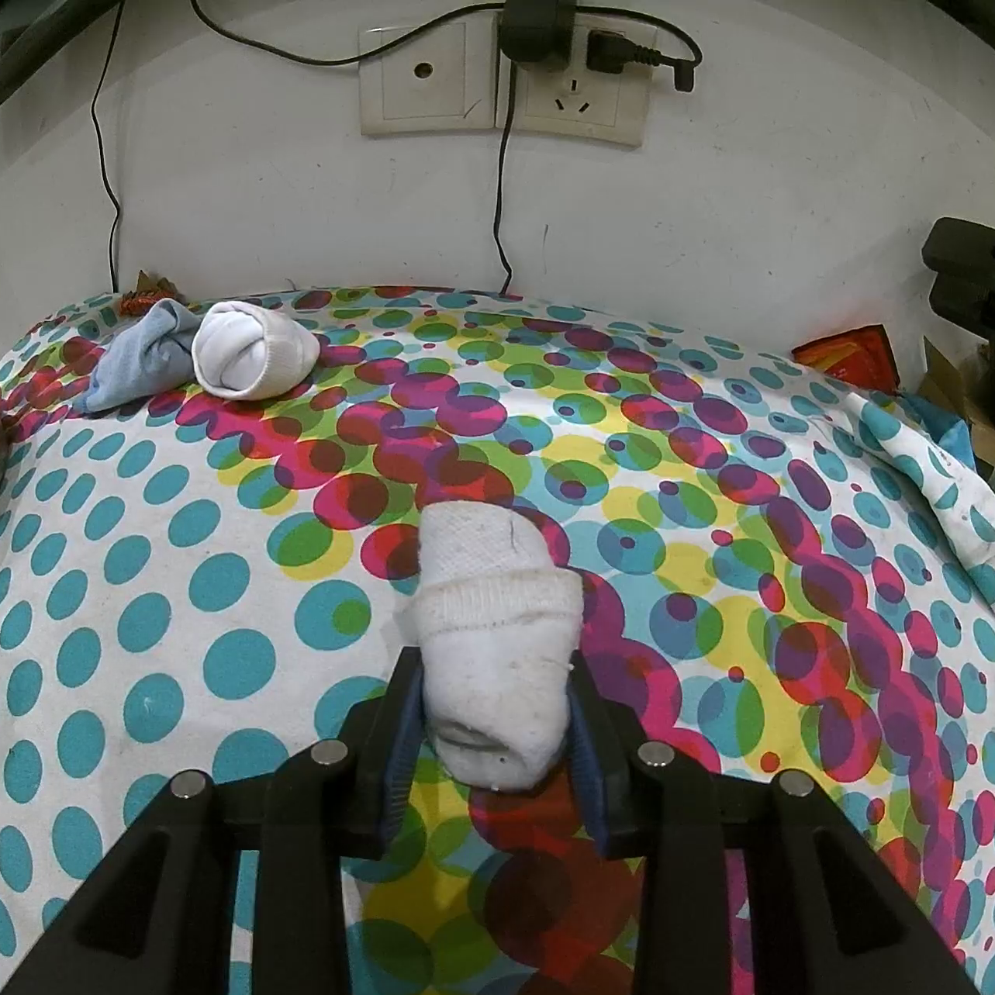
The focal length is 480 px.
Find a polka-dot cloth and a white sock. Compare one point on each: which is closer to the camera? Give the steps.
Polka-dot cloth: at (188, 582), depth ≈ 14.5 cm
White sock: at (499, 617), depth ≈ 10.8 cm
Compare the depths: 10.8 < 14.5
Closer to the camera: white sock
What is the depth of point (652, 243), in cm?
24.2
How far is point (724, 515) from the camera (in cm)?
17.0
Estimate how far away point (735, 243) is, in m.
0.225
